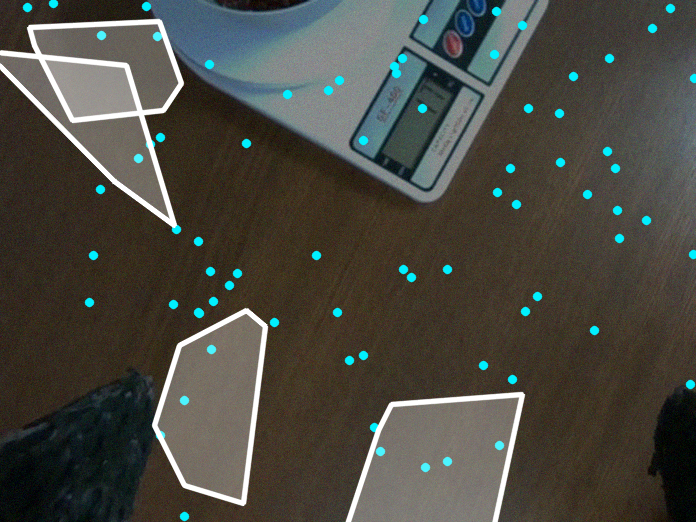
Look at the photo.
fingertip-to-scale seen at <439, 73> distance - 25.4 centimeters
